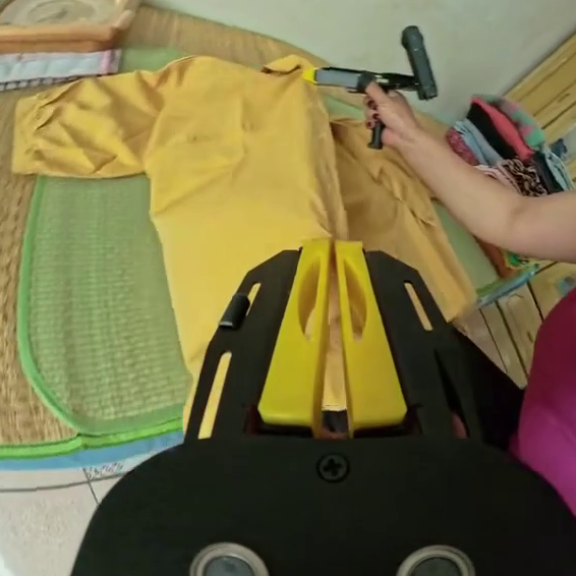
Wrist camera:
Query: Looking at this photo, what's the depth of the spot at pixel (401, 326) (centimetres)? Leave out the unit.
Result: 8.1
Query: What depth does the camera see the spot at pixel (261, 0) at (centimetres)? Leave out the unit.
Result: 59.0
Query: The spot at pixel (450, 100): less than 50 centimetres from camera?
Result: No.
Query: ok so the spot at pixel (106, 136) and the spot at pixel (515, 67), which one is further away from the camera in this shot
Result: spot at pixel (515, 67)
Query: What's nearer the camera in this picture, the spot at pixel (459, 105) or the spot at pixel (414, 6)?
Result: spot at pixel (414, 6)
Query: How much is the distance from the spot at pixel (450, 100) to the spot at pixel (515, 67) (centimetres)? Leave out the unit.
Result: 49.1
